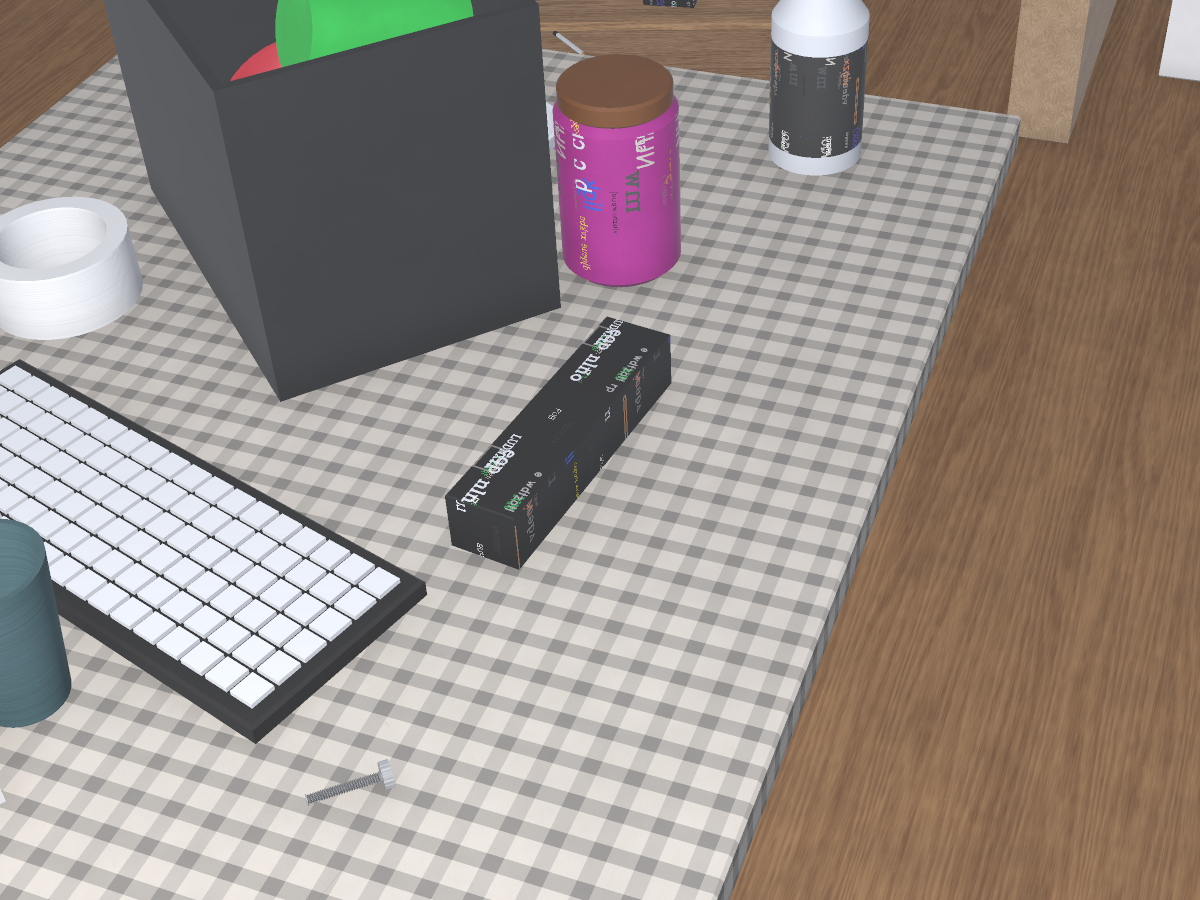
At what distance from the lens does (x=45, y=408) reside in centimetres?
105.0

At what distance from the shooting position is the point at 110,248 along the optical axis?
44.36 inches

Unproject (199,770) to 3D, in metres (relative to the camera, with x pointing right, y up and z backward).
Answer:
(-0.201, -0.161, -0.843)

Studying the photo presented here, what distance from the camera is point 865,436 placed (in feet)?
3.34

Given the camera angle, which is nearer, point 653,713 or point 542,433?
point 653,713

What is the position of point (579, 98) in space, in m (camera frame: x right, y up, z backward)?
(-0.013, 0.224, -1.070)

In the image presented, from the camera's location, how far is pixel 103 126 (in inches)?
53.31

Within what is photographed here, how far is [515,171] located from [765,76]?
204.9 centimetres

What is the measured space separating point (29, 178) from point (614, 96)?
1.654 feet

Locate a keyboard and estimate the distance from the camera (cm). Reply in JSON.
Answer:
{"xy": [187, 559], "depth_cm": 93.7}

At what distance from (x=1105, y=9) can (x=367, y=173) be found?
232.0 centimetres

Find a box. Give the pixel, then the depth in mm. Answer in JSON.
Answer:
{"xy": [558, 443], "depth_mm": 963}

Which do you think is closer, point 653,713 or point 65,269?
point 653,713

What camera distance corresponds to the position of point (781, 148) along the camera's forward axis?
124.8 cm

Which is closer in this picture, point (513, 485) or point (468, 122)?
point (513, 485)

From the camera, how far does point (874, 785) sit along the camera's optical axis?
181.8 centimetres

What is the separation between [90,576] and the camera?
930 millimetres

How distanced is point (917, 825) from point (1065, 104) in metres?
1.45

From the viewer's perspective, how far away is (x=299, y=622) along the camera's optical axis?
899mm
